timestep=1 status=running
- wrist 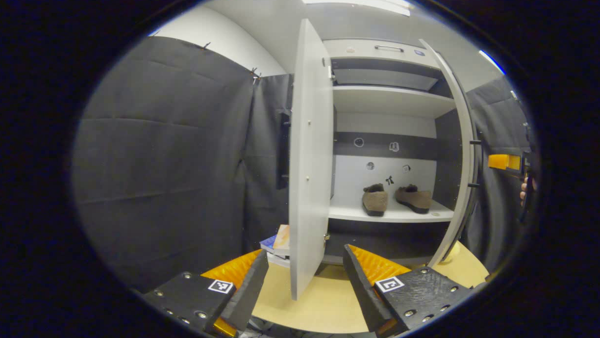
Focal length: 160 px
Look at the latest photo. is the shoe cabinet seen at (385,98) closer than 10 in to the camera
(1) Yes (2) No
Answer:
2
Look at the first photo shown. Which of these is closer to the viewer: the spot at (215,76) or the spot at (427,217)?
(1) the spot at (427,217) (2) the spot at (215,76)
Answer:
1
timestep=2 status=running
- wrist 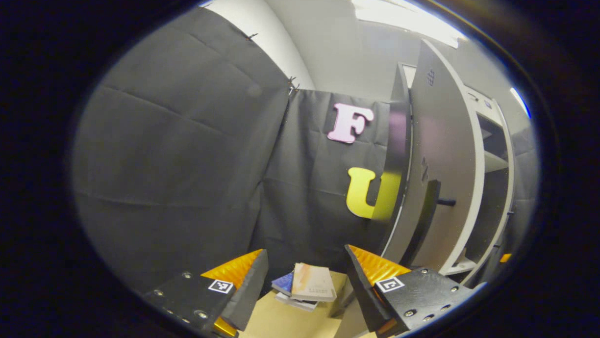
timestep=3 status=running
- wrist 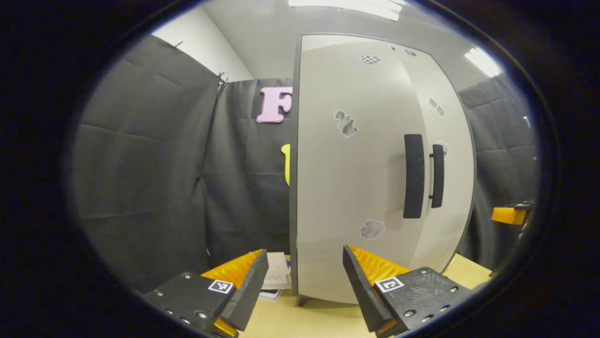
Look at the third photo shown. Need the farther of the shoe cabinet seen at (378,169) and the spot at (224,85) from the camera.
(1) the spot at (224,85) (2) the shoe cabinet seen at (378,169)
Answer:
1
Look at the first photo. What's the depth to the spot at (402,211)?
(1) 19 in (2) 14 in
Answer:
1
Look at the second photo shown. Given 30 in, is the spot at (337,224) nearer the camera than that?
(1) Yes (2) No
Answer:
2
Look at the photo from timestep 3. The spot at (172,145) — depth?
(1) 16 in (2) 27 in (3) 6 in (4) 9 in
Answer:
2
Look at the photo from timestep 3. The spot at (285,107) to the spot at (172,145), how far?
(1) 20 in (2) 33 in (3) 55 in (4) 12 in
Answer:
2
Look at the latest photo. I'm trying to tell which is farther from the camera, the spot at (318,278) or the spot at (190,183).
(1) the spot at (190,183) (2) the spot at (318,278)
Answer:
1
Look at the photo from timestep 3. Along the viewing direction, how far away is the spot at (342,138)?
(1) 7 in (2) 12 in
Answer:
2
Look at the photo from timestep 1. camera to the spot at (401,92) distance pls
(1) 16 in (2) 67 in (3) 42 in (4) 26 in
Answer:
1
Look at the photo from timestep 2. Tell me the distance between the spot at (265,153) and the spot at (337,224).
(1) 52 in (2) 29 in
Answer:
2
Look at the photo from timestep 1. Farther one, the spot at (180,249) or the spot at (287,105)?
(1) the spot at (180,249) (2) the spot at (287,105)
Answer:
2
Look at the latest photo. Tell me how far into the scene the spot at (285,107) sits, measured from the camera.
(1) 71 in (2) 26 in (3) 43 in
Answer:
3
